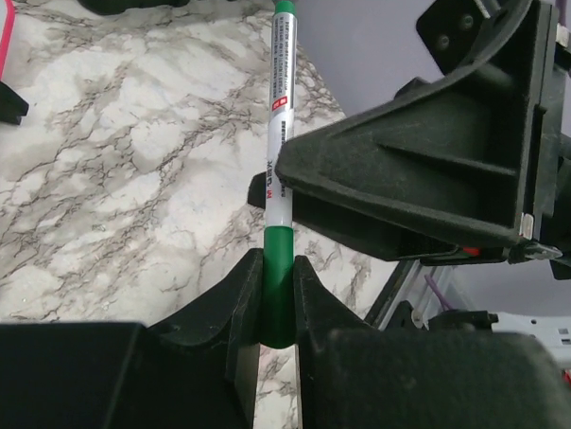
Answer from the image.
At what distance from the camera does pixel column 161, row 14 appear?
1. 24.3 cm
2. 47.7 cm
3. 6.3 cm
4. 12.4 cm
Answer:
2
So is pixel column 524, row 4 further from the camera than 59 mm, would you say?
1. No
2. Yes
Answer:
2
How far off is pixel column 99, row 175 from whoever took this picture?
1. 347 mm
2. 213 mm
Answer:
1
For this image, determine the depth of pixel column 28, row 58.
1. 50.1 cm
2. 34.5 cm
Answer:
2
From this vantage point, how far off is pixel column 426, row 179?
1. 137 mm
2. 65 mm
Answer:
1
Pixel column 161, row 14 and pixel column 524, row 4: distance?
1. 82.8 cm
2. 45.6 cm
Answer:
2
